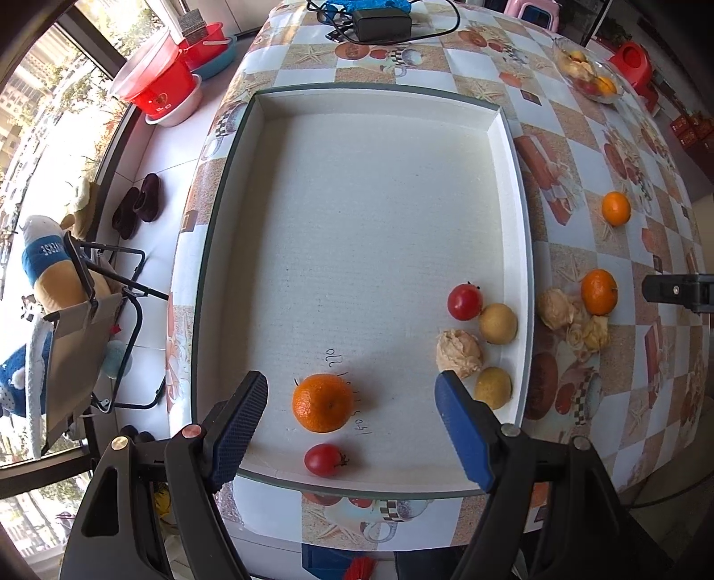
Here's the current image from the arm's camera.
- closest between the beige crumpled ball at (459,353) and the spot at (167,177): the beige crumpled ball at (459,353)
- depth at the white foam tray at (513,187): 15.7cm
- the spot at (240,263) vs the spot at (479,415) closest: the spot at (479,415)
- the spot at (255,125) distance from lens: 18.6cm
